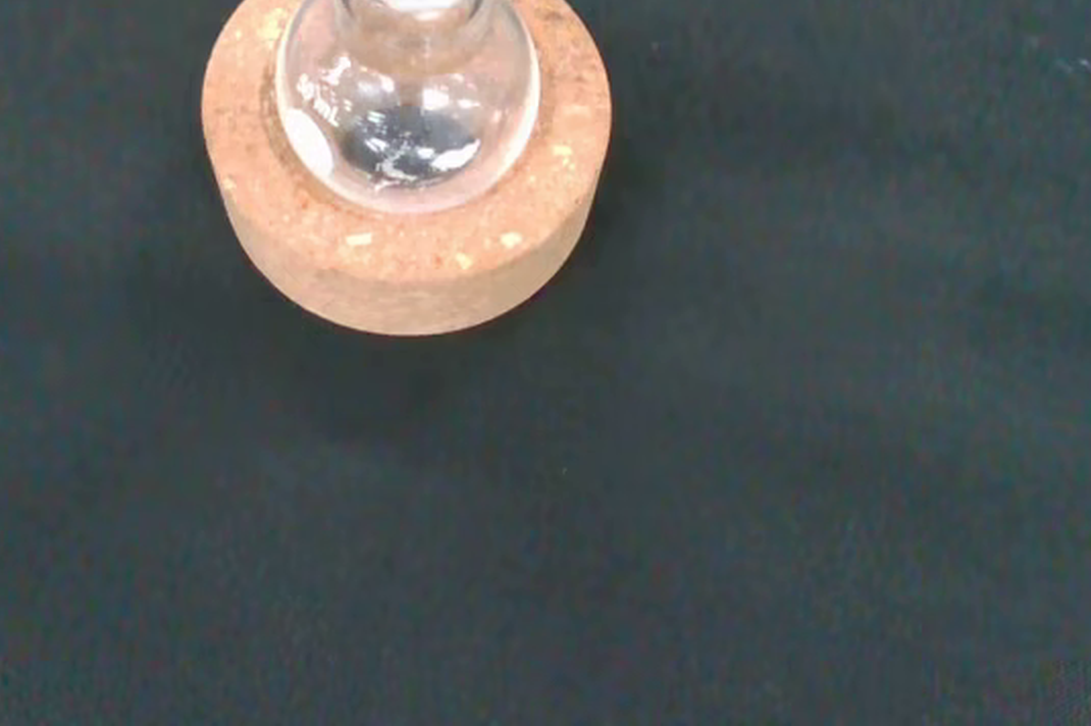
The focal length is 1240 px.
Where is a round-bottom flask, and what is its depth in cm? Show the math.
Location: (404, 58)
Endpoints: (296, 13), (514, 13)
Size in the image = 514 - 296 = 218 px
Physical size ~ 3.9 cm
Distance = focal length * physical size / size in the image = 1240 * 3.9 / 218 = 22.2 cm
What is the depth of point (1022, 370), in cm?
25.9
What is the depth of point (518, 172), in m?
0.23
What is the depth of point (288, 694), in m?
0.22
